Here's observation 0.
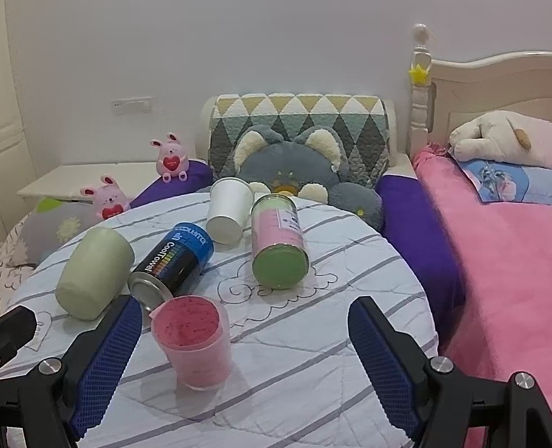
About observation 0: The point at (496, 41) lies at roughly 36 inches from the camera.
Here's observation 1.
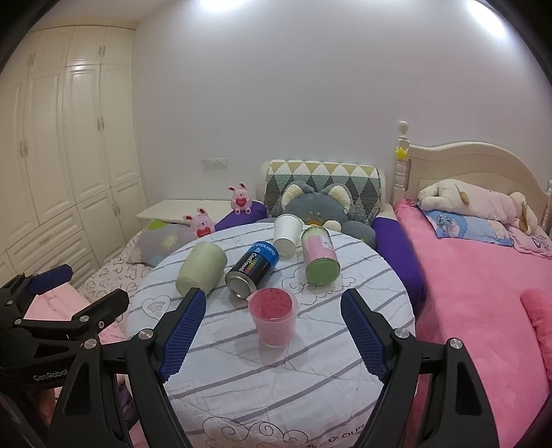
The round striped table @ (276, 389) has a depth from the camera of 8 inches.
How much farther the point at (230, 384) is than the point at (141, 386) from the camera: 7 inches.
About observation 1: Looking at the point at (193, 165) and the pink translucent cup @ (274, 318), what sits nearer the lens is the pink translucent cup @ (274, 318).
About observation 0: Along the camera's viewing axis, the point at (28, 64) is 52 inches out.
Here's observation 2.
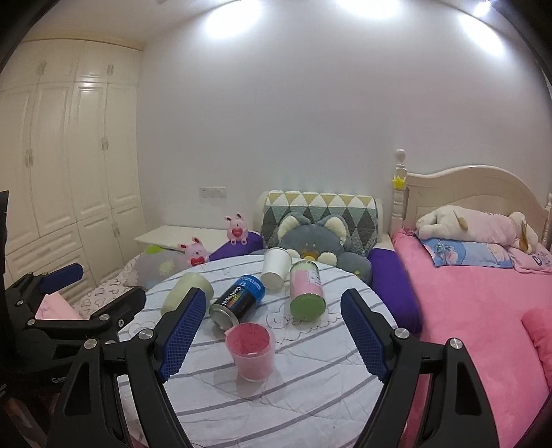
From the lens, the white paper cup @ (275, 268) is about 19 inches away.
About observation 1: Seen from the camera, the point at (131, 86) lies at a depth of 52 inches.
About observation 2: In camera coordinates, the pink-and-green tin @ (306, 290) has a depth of 14 inches.
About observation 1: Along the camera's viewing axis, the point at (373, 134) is 41 inches out.
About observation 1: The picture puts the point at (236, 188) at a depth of 43 inches.
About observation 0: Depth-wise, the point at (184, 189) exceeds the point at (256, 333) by 27 inches.
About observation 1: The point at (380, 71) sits 32 inches from the camera.
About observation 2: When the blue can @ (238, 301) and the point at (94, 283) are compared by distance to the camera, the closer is the blue can @ (238, 301).
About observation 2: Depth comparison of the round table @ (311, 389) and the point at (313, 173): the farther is the point at (313, 173).
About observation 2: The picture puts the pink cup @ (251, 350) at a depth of 10 inches.
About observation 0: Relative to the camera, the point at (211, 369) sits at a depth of 10 inches.
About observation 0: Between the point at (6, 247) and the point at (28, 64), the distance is 43 inches.
